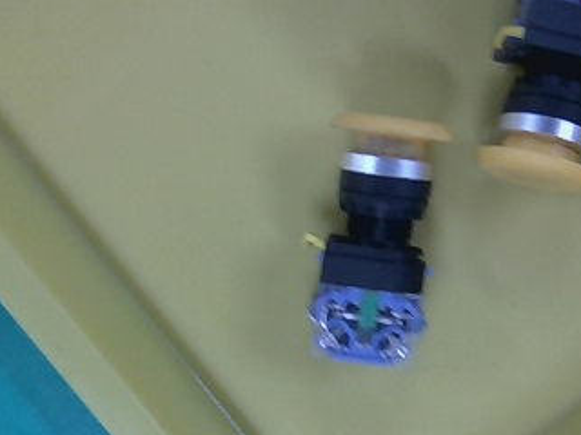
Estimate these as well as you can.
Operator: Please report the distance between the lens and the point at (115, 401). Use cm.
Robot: 27.9 centimeters
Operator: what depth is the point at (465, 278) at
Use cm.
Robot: 30.2 centimeters
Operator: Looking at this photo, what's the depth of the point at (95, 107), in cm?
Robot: 30.7 centimeters
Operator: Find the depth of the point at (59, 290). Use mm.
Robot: 282 millimeters
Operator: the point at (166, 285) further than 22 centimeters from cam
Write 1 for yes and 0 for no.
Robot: 1
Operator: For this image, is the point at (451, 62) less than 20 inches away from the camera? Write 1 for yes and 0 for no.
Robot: 1
